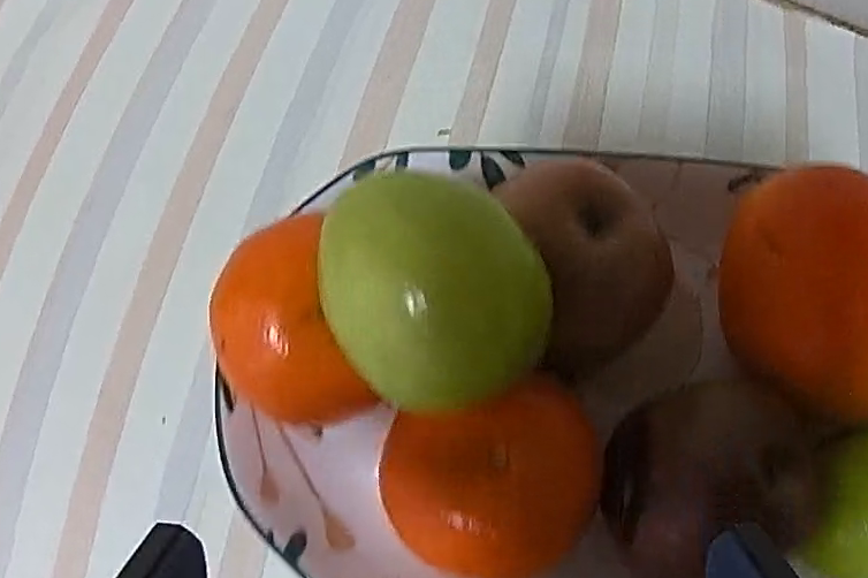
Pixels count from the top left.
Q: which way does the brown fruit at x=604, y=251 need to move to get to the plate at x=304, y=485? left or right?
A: left
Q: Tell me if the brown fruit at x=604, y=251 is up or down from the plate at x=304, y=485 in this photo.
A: up
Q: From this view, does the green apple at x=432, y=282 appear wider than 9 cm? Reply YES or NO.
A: NO
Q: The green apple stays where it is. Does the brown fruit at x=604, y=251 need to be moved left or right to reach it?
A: left
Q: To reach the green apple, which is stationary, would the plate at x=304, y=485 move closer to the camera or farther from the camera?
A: closer
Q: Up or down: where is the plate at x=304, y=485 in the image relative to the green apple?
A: down
